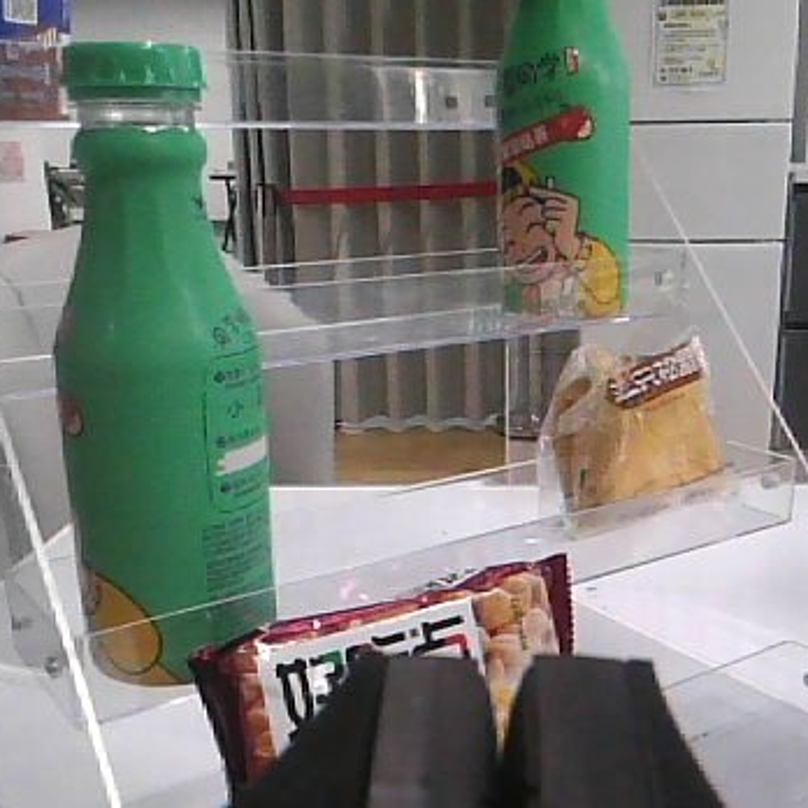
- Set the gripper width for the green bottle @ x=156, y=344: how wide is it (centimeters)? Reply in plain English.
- A grasp on the green bottle @ x=156, y=344 requires a jaw opening of about 6.3 centimeters.
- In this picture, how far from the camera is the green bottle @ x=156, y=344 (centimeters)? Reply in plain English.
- From where the picture was taken, the green bottle @ x=156, y=344 is about 35.2 centimeters away.
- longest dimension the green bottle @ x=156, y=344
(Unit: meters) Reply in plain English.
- From one end to the other, the green bottle @ x=156, y=344 is roughly 0.199 meters.
